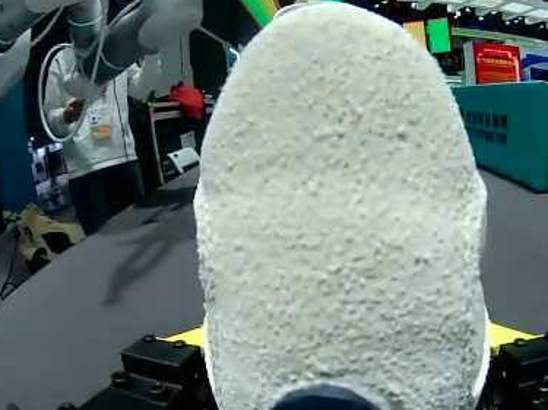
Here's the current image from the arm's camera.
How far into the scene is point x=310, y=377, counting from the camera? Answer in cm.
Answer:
5.3 centimetres
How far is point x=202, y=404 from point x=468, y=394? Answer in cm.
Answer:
7.2 centimetres
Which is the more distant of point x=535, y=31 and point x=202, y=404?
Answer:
point x=535, y=31
